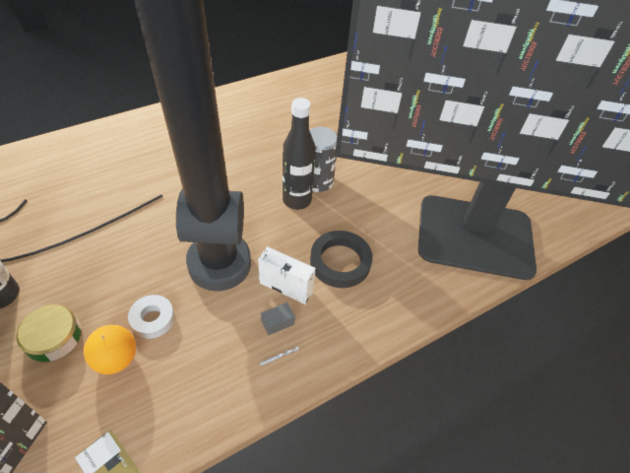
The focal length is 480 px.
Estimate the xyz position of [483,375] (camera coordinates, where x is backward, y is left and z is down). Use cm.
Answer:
(-172.3, -60.3, 49.8)

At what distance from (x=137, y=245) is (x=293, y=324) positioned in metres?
0.329

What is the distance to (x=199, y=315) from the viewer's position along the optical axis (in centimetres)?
80.3

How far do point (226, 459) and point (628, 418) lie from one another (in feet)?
4.470

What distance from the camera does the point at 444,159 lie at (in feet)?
2.647

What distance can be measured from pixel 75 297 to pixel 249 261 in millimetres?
296

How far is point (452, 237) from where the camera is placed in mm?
926

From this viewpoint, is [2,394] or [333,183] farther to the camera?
[333,183]

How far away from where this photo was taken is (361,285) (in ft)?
2.819

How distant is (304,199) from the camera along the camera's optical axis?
94.4 cm

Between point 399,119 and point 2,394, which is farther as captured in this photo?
point 399,119

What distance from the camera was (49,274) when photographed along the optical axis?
0.836m

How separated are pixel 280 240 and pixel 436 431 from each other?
104.2 centimetres

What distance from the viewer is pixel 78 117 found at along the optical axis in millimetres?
2463

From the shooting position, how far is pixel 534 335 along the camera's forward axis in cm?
183.5

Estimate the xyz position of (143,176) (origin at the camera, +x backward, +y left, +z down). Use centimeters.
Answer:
(-99.3, 35.4, -12.3)

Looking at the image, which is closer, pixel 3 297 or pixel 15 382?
pixel 15 382

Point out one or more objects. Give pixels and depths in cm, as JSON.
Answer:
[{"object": "block", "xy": [278, 318], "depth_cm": 77.7}, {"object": "box", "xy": [286, 275], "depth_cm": 78.7}, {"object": "bottle", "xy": [298, 159], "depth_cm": 85.6}, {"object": "can", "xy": [324, 158], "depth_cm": 91.7}]
